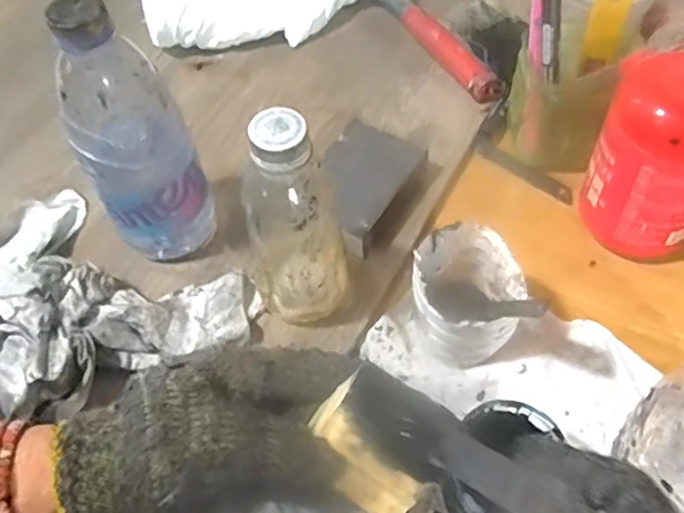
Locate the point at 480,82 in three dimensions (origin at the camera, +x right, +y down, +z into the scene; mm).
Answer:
(119, -150, 544)

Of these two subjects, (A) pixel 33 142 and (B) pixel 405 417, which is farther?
(A) pixel 33 142

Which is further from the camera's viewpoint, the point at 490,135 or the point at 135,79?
the point at 490,135

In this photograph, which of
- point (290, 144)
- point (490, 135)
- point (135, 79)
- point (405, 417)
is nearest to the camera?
point (405, 417)

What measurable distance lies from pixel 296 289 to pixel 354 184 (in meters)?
0.117

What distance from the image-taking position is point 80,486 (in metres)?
0.259

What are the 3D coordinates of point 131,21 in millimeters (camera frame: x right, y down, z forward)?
(-209, -234, 642)

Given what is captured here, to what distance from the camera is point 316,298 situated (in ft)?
1.366

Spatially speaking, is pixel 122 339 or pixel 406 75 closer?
pixel 122 339

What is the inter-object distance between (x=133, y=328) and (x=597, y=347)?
29.8 centimetres

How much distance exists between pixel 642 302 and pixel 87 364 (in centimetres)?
36.7

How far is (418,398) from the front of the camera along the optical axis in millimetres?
287

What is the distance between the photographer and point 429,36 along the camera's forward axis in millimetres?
573

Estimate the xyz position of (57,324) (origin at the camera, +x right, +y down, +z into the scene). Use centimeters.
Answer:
(-17.3, 4.1, 40.7)

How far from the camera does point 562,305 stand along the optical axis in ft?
1.477

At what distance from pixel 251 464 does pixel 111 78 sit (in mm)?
222

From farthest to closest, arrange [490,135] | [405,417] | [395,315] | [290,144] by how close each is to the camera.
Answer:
[490,135], [395,315], [290,144], [405,417]

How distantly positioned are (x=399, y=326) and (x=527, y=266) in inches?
4.26

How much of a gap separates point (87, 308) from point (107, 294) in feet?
0.059

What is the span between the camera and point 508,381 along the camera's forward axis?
1.367ft

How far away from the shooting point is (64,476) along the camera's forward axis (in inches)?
10.21

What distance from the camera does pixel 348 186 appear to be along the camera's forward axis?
0.481 m

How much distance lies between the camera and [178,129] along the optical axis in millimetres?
408
